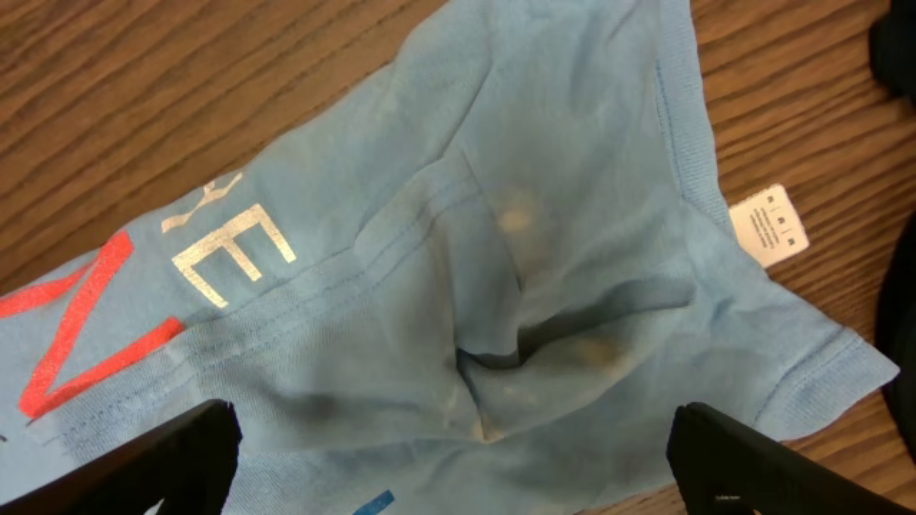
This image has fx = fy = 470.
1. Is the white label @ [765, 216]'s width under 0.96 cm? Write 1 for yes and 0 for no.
0
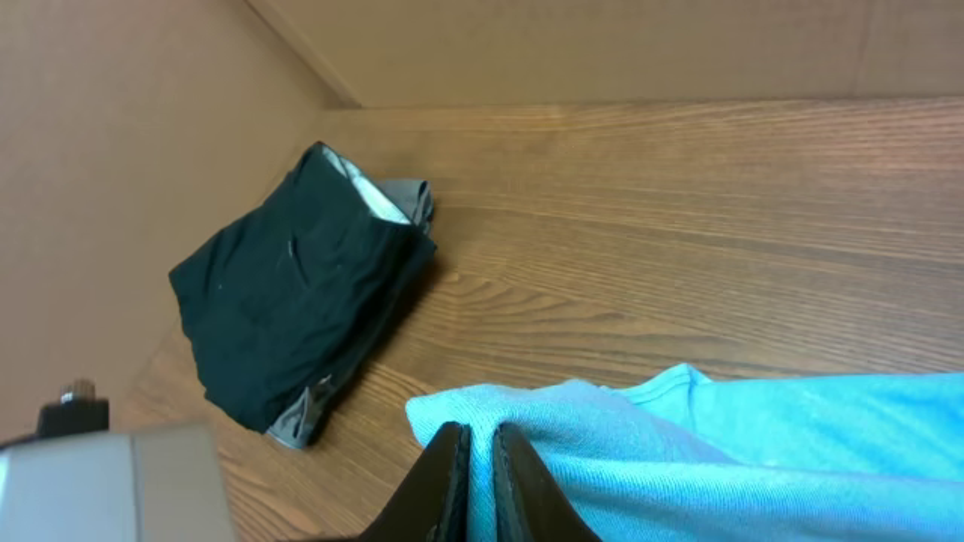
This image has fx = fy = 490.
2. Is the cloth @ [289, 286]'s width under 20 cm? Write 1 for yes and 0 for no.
0
